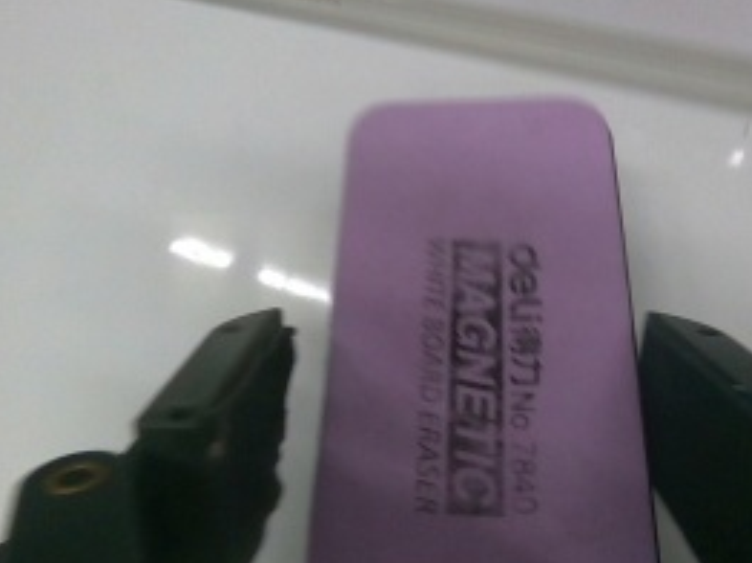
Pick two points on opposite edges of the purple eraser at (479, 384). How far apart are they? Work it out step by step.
Physical size ~ 4.1 cm
Endpoints: (328, 384), (635, 384)
Size in the image = 635 - 328 = 307 px
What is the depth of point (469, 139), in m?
0.099
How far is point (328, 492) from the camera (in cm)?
8.1
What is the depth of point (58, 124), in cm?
16.7
